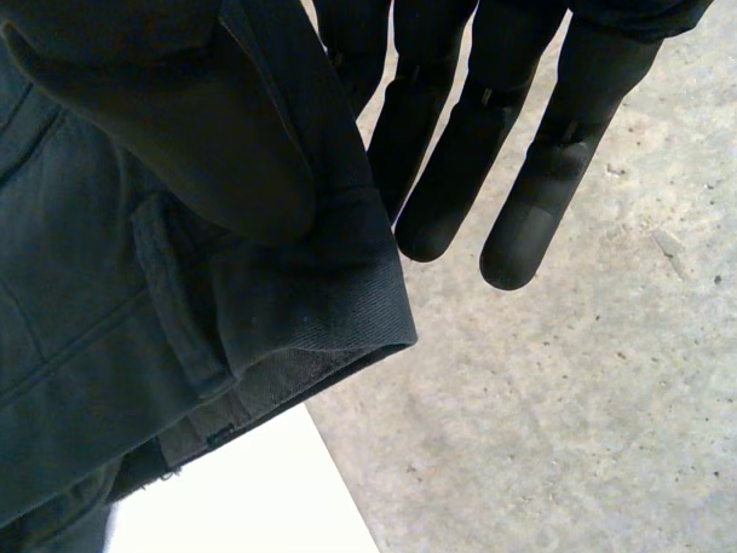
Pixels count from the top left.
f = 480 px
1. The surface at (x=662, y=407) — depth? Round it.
~25 inches
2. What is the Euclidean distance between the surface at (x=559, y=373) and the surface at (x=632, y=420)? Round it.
~4 inches
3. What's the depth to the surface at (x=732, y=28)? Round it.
~24 inches
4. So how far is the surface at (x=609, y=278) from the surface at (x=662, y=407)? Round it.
~7 inches
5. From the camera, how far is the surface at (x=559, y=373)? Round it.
~26 inches
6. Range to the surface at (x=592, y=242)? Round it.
~26 inches
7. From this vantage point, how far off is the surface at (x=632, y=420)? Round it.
~25 inches
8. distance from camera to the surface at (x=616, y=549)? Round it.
~25 inches
